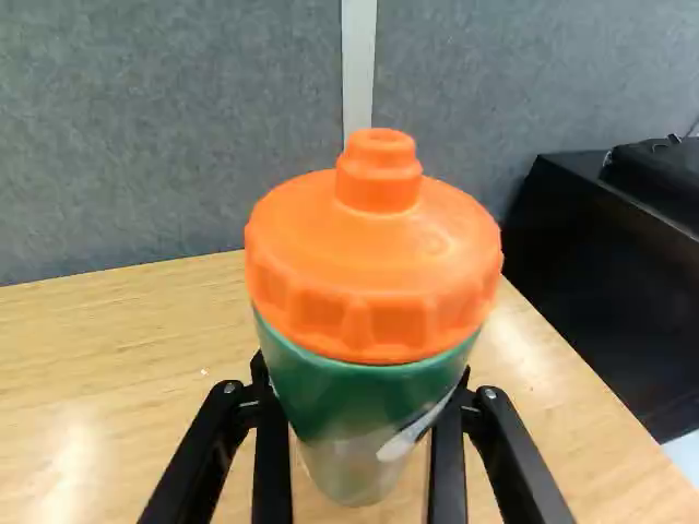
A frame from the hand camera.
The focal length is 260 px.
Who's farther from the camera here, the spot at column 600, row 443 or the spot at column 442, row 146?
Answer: spot at column 442, row 146
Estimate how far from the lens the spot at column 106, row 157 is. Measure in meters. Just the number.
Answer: 0.313
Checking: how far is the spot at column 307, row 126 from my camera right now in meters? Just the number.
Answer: 0.351
